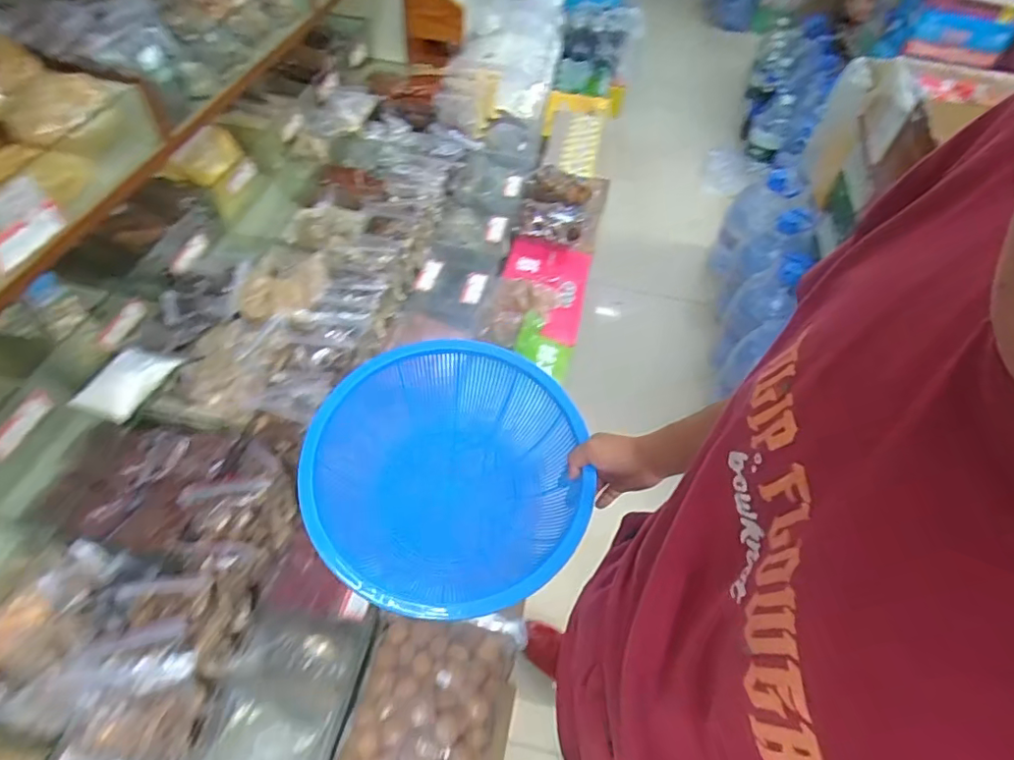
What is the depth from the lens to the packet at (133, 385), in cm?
80.7
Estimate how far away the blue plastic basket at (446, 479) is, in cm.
71.8
